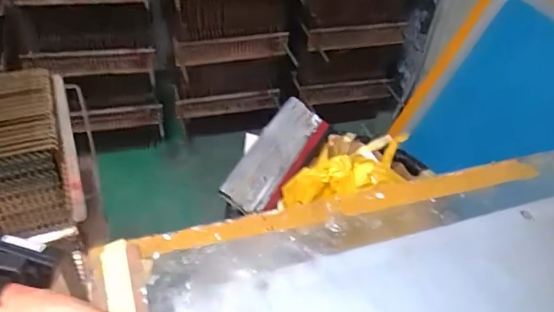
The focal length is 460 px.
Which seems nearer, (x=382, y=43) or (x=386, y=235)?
(x=386, y=235)

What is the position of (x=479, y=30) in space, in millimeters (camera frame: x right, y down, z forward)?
(635, -393, 1451)

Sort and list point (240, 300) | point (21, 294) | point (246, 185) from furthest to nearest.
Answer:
point (246, 185) > point (240, 300) > point (21, 294)

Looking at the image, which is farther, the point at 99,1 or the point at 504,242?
the point at 99,1

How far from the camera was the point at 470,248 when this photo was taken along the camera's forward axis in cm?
55.7

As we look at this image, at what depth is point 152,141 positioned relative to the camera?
1863 millimetres

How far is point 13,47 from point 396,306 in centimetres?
137.7

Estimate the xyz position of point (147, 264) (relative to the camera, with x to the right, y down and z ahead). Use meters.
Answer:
(-0.141, 0.119, 0.502)

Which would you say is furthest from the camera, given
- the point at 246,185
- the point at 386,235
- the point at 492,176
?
the point at 246,185

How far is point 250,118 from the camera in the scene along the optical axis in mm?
1946

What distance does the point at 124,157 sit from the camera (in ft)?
6.006

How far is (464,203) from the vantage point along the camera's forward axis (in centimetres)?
60.2

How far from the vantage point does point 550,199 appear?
0.628 m

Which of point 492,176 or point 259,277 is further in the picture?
point 492,176

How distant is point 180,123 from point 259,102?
0.334 m

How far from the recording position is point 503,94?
5.225 ft

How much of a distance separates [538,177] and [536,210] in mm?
67

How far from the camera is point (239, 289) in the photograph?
1.604 ft

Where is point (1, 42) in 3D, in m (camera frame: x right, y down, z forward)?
(-0.817, -0.337, 1.369)

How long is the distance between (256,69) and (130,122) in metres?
0.527

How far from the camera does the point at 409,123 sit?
1677 mm

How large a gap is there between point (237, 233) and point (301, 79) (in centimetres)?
146.4

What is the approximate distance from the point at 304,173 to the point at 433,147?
922 millimetres
